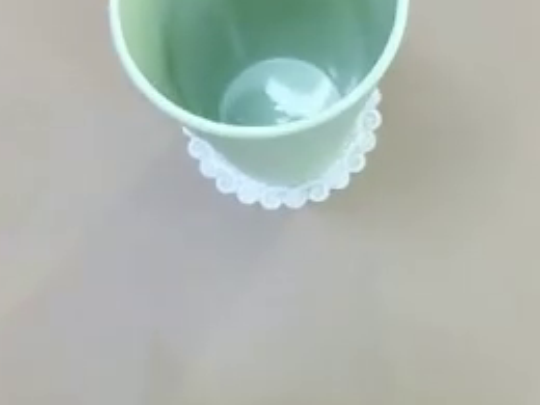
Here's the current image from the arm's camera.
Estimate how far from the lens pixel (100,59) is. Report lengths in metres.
It's 0.387 m away.

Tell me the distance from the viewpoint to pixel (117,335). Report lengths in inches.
Somewhere near 14.5 in.

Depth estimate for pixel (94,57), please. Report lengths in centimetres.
About 38.7 cm.

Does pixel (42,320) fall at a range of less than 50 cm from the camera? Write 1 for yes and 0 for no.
1

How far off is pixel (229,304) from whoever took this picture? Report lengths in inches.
14.4 in from the camera.

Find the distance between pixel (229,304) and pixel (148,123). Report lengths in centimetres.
About 10.0 cm.

